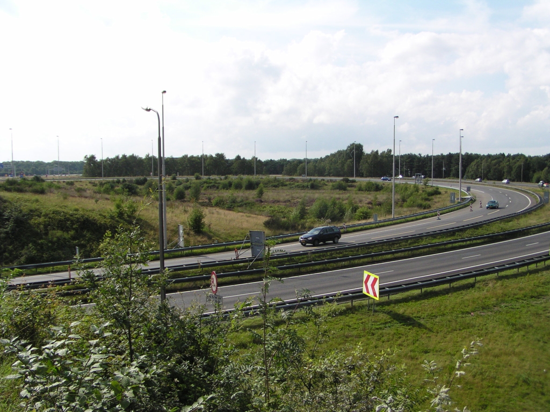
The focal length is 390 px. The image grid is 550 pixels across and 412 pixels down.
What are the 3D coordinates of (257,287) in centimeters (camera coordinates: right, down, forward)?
(-89, 418, 1988)

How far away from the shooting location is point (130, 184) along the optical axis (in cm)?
5856

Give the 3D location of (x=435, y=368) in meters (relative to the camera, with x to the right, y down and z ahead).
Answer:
(2.11, 2.15, 5.14)

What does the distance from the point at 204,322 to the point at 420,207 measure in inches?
2209

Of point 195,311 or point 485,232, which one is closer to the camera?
point 195,311

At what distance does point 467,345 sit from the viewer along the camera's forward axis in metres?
13.7

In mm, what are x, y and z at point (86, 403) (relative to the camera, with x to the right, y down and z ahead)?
(-1682, 1763, 3473)

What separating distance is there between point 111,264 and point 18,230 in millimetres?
30335

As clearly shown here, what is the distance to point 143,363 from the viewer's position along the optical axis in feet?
14.5

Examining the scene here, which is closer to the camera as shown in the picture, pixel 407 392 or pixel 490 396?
pixel 407 392

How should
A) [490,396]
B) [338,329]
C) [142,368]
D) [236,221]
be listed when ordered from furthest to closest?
[236,221] → [338,329] → [490,396] → [142,368]

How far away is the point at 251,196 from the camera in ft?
219

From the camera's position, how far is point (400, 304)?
17.6m

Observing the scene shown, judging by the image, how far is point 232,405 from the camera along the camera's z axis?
430 centimetres

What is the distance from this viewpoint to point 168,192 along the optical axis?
57.5 meters

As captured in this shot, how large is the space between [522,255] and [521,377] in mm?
16311

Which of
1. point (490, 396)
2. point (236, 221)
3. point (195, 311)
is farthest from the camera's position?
point (236, 221)

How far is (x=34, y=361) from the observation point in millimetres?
3791

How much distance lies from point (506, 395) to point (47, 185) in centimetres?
4921

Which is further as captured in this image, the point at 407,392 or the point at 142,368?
the point at 407,392

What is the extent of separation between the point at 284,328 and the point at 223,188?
70.8m

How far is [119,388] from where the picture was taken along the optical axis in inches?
135

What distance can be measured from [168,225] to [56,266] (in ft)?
38.2
